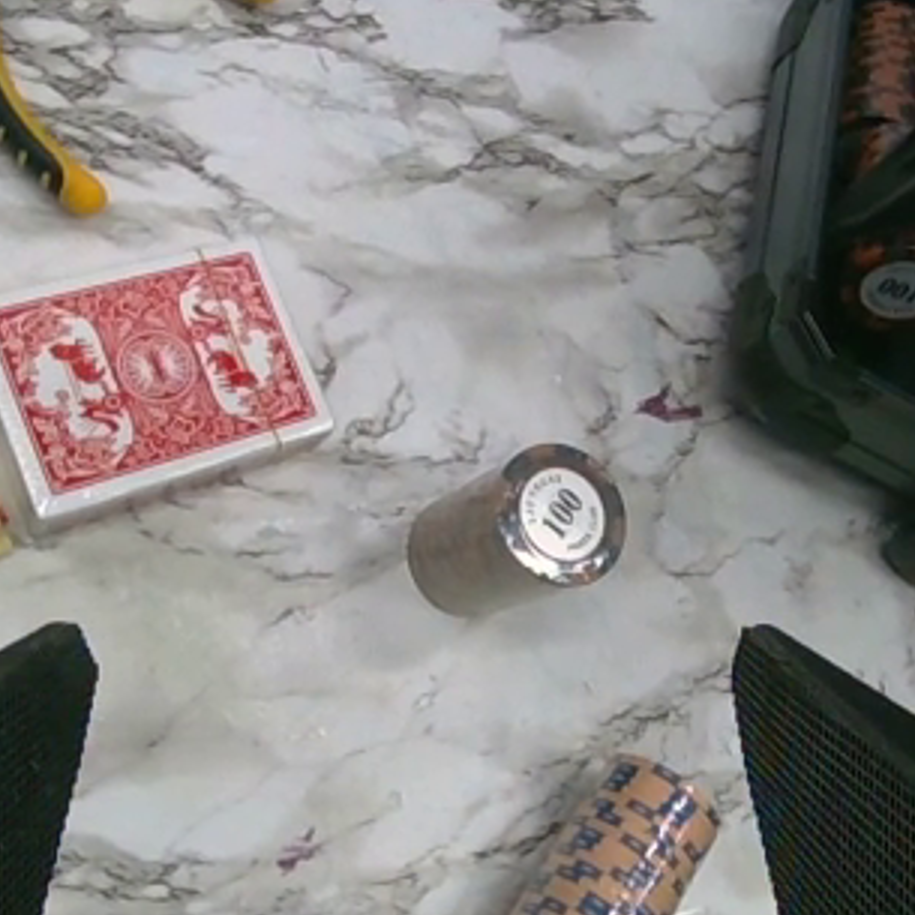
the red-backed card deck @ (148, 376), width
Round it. 0.09 metres
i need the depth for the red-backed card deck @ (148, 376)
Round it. 0.33 metres
